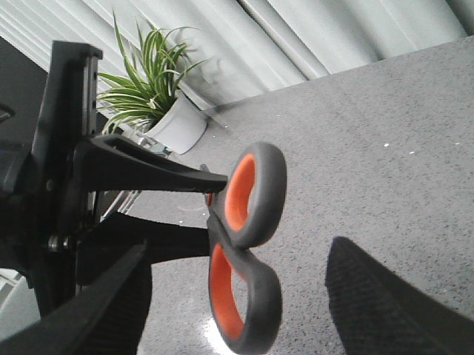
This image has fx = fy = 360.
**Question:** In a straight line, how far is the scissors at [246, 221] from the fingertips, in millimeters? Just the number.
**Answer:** 17

